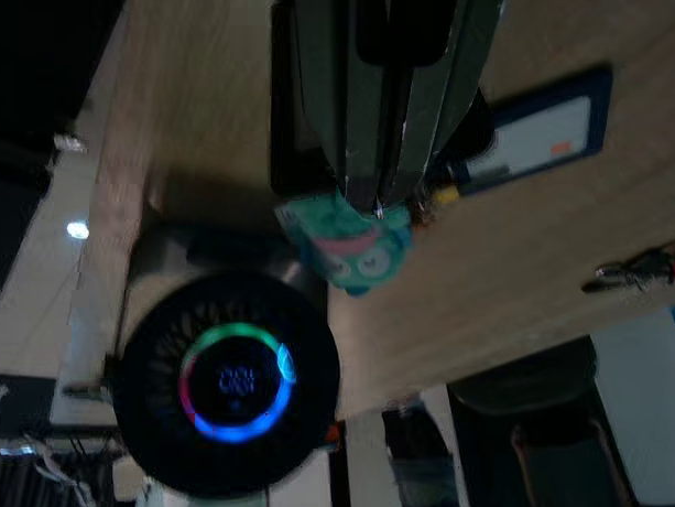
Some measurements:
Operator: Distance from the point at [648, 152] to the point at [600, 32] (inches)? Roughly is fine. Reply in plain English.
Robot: 5 inches or so.
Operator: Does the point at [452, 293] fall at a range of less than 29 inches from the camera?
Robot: Yep.
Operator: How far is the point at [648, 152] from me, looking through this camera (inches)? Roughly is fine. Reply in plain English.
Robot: Depth: 11 inches.
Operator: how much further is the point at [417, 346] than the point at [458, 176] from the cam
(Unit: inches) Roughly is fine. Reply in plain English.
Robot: I'd say 13 inches.
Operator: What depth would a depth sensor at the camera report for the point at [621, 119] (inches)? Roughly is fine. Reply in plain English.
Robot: It's about 10 inches away.
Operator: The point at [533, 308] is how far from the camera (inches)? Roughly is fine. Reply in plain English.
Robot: That's 21 inches.
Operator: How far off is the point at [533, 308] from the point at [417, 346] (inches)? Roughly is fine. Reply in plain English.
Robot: Approximately 6 inches.
